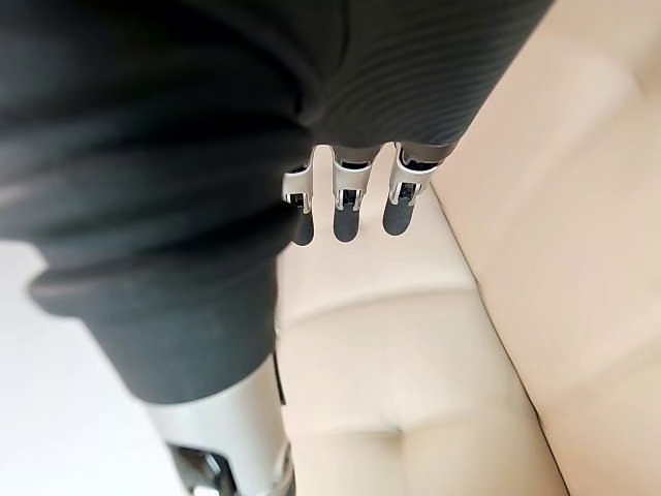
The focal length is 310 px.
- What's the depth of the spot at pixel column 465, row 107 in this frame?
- The depth is 7.5 cm.
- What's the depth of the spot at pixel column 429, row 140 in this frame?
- The depth is 8.6 cm.
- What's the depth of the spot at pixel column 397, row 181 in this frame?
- The depth is 15.0 cm.
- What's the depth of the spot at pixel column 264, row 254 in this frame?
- The depth is 6.2 cm.
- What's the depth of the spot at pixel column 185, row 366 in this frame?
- The depth is 6.2 cm.
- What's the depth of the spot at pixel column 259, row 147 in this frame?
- The depth is 5.4 cm.
